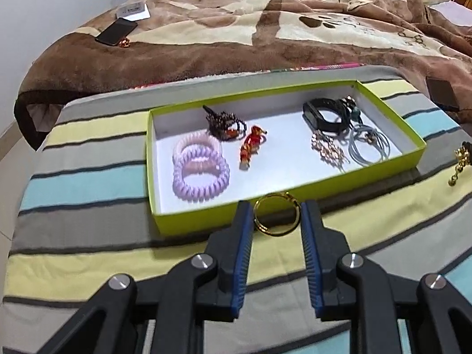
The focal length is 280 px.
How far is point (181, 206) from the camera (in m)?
0.23
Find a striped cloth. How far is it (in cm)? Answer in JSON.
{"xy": [86, 226], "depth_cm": 19.8}
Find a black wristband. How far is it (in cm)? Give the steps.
Location: (310, 109)
Endpoints: (303, 112), (349, 119)
Size in the image = sqrt((349 - 303)**2 + (119 - 112)**2) = 47 px
Physical size ~ 5.7 cm
Distance from the camera = focal length * physical size / size in the image = 280 * 5.7 / 47 = 34.0 cm
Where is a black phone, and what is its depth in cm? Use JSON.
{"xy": [118, 30], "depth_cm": 70.8}
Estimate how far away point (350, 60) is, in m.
0.67
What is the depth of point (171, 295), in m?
0.06
